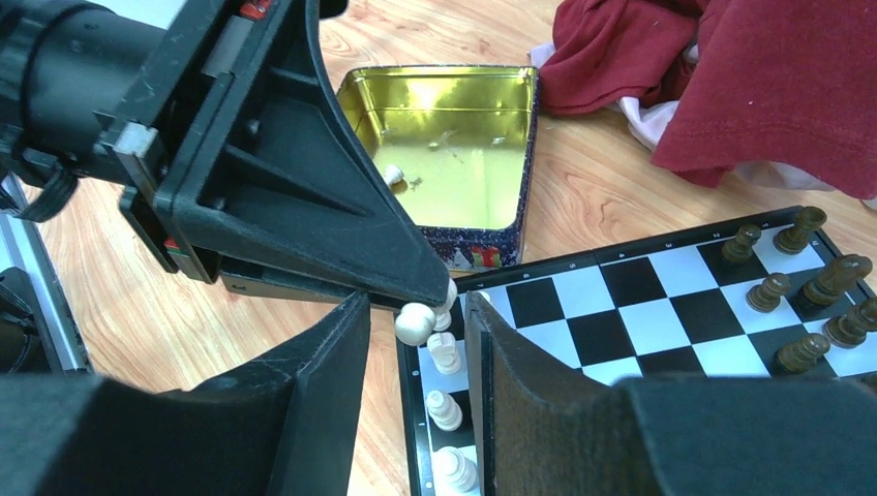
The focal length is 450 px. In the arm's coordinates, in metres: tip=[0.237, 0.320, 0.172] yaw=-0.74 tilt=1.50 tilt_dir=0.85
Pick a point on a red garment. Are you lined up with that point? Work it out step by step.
Red garment: pixel (778, 102)
Going straight down, the gripper lands at: (416, 303)
Offset right in the image ~ 0.152 m
Offset up in the image ~ 0.089 m
Image right, in the arm's axes = (cos(yaw), sin(yaw)) = (cos(-0.74), sin(-0.74)) = (0.738, -0.674)
Image up, in the arm's axes = (-sin(yaw), cos(yaw)) = (0.674, 0.738)
Move = offset right * image right + offset up * image up = 0.152 * (0.738, -0.674) + 0.089 * (0.674, 0.738) = (0.172, -0.037) m
Target = tip + move = (0.237, 0.320) + (0.172, -0.037) = (0.409, 0.283) m
Distance to move = sqrt(0.172**2 + (-0.037)**2) = 0.176 m
Lined up (within 0.02 m)? 0.176 >= 0.02, so no
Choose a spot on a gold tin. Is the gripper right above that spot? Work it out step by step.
Gold tin: pixel (443, 118)
Going straight down, the gripper lands at: (416, 303)
Offset right in the image ~ -0.010 m, after correcting for the viewing angle (in raw pixels, the point is right of the landing spot)
Offset up in the image ~ 0.269 m
Image right, in the arm's axes = (cos(yaw), sin(yaw)) = (cos(-0.74), sin(-0.74)) = (0.738, -0.674)
Image up, in the arm's axes = (-sin(yaw), cos(yaw)) = (0.674, 0.738)
Move = offset right * image right + offset up * image up = -0.010 * (0.738, -0.674) + 0.269 * (0.674, 0.738) = (0.174, 0.205) m
Target = tip + move = (0.237, 0.320) + (0.174, 0.205) = (0.411, 0.525) m
Distance to move = sqrt(0.174**2 + 0.205**2) = 0.269 m
Lined up (within 0.02 m)? 0.269 >= 0.02, so no
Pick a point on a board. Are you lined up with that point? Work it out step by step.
Board: pixel (631, 307)
Going straight down, the gripper lands at: (416, 303)
Offset right in the image ~ 0.107 m
Offset up in the image ~ 0.060 m
Image right, in the arm's axes = (cos(yaw), sin(yaw)) = (cos(-0.74), sin(-0.74)) = (0.738, -0.674)
Image up, in the arm's axes = (-sin(yaw), cos(yaw)) = (0.674, 0.738)
Move = offset right * image right + offset up * image up = 0.107 * (0.738, -0.674) + 0.060 * (0.674, 0.738) = (0.119, -0.028) m
Target = tip + move = (0.237, 0.320) + (0.119, -0.028) = (0.356, 0.292) m
Distance to move = sqrt(0.119**2 + (-0.028)**2) = 0.122 m
Lined up (within 0.02 m)? 0.122 >= 0.02, so no
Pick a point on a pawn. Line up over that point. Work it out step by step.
Pawn: pixel (765, 293)
Going straight down, the gripper lands at: (416, 303)
Offset right in the image ~ 0.178 m
Offset up in the image ~ 0.056 m
Image right, in the arm's axes = (cos(yaw), sin(yaw)) = (cos(-0.74), sin(-0.74)) = (0.738, -0.674)
Image up, in the arm's axes = (-sin(yaw), cos(yaw)) = (0.674, 0.738)
Move = offset right * image right + offset up * image up = 0.178 * (0.738, -0.674) + 0.056 * (0.674, 0.738) = (0.169, -0.079) m
Target = tip + move = (0.237, 0.320) + (0.169, -0.079) = (0.406, 0.241) m
Distance to move = sqrt(0.169**2 + (-0.079)**2) = 0.187 m
Lined up already (within 0.02 m)? 0.187 >= 0.02, so no
